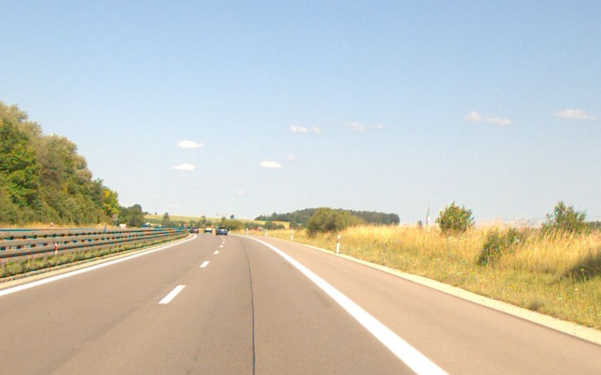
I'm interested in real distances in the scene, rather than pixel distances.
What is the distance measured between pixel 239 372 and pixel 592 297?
1346cm

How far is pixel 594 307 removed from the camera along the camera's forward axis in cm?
2160

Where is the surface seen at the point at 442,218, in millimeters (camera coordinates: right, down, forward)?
(6863, 1435, 51489)

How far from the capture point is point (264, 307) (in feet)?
64.0

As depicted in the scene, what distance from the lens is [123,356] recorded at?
12063 mm

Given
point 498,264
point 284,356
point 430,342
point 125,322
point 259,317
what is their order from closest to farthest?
1. point 284,356
2. point 430,342
3. point 125,322
4. point 259,317
5. point 498,264

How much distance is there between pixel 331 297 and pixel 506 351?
9.61m

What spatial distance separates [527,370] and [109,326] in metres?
6.64

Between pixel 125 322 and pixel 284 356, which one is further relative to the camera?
pixel 125 322

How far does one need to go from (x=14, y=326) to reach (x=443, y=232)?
3810cm

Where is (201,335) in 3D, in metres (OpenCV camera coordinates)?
(-1.36, 1.95, 14.54)

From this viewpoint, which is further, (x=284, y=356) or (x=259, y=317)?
(x=259, y=317)

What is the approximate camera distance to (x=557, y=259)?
28.1m

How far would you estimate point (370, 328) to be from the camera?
15863 millimetres

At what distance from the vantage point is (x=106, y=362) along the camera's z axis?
11.6 m

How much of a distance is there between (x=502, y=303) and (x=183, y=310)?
6956 millimetres

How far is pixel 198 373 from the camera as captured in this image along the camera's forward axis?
10803mm

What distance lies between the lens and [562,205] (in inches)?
1402

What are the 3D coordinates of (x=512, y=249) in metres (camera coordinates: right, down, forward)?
(6.85, 1.92, 34.54)

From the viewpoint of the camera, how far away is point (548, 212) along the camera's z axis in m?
35.8

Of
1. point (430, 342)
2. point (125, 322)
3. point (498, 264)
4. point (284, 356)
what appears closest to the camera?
point (284, 356)

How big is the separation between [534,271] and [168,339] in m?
17.0

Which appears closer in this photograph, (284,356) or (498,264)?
(284,356)
